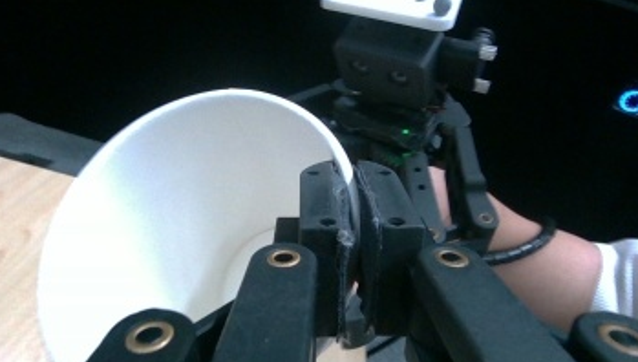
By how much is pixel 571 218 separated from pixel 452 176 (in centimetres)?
121.2

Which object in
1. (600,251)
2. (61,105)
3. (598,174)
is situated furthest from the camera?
(61,105)

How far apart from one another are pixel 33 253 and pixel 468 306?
42.5cm

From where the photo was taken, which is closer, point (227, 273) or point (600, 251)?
point (227, 273)

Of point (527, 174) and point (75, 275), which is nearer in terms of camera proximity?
point (75, 275)

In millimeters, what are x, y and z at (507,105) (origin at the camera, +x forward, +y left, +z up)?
(1046, -490, 197)

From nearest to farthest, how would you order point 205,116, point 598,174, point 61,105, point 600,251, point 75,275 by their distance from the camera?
point 75,275 < point 205,116 < point 600,251 < point 598,174 < point 61,105

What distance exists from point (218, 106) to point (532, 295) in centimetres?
26.2

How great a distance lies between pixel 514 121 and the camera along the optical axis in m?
1.063

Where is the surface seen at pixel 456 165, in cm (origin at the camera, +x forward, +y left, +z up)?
(16.8, -5.7, 0.6)

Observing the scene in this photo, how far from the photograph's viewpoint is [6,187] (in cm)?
42.6

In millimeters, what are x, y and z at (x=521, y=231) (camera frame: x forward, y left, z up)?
(277, -140, -35)

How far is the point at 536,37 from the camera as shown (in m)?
0.959

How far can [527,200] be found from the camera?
1.165m

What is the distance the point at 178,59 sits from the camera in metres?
1.144

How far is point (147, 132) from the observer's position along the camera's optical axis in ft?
0.486

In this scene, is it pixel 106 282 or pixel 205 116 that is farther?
pixel 205 116

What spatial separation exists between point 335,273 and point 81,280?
8.3 cm

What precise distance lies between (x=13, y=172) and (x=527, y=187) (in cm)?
117.7

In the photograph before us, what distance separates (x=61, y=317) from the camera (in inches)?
4.01

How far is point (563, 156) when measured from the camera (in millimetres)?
1086

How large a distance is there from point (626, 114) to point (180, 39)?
3.906 ft

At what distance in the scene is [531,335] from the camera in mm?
53
